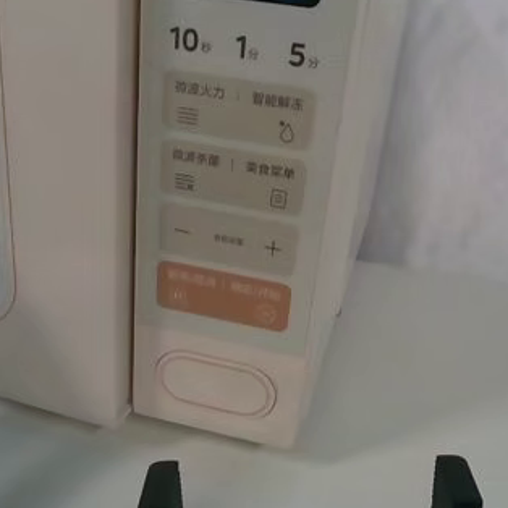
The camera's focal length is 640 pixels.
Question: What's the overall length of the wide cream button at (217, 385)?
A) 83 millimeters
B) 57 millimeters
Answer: B)

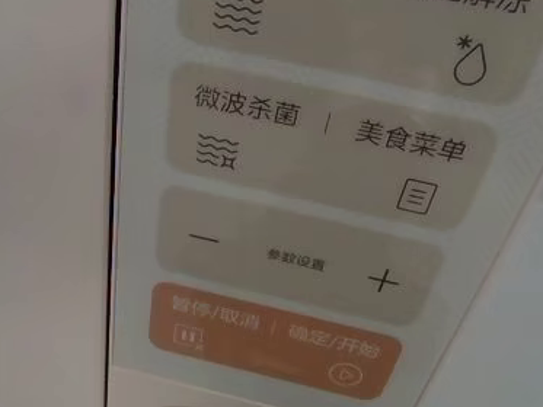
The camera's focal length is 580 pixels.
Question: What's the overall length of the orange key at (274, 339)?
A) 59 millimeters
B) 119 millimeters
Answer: A)

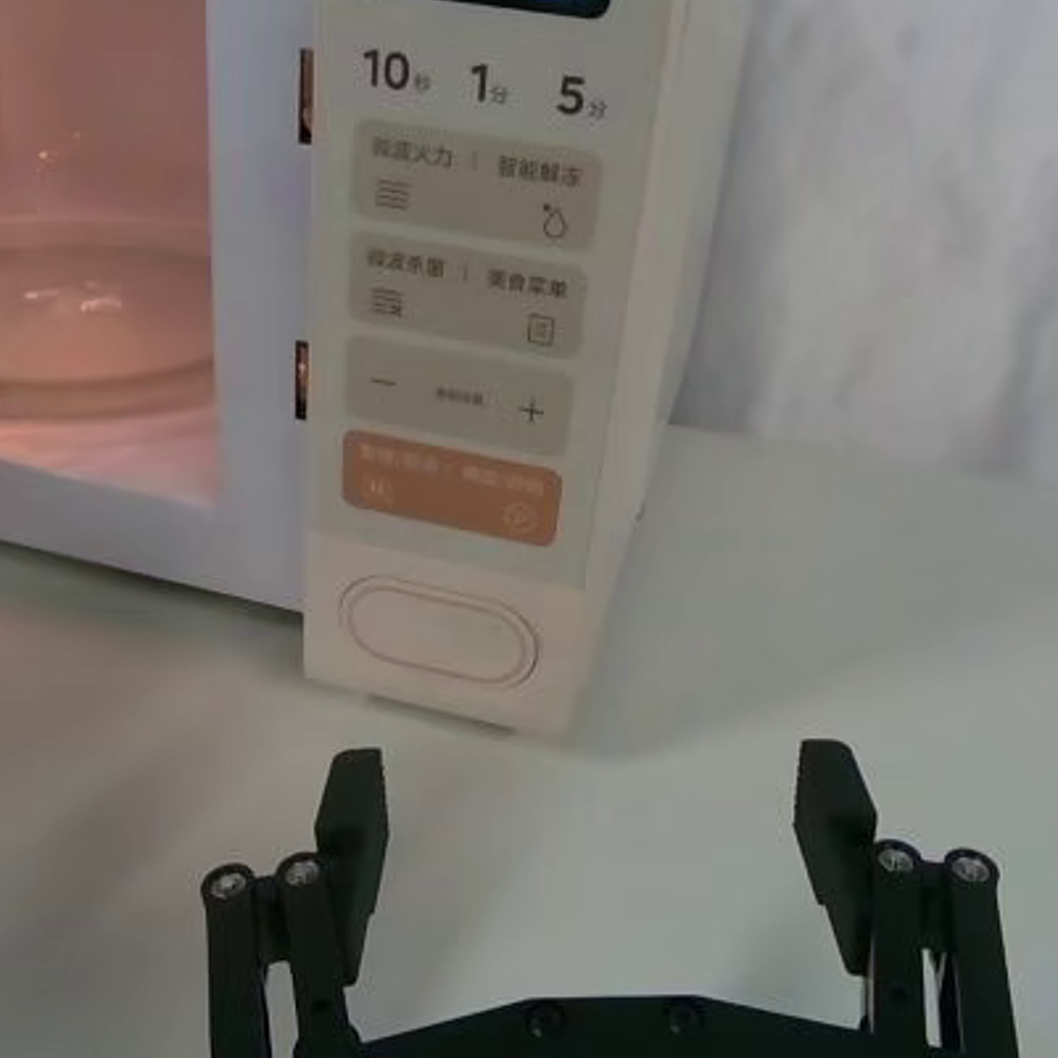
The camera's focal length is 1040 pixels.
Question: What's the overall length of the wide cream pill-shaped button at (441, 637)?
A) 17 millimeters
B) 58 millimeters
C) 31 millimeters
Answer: B)

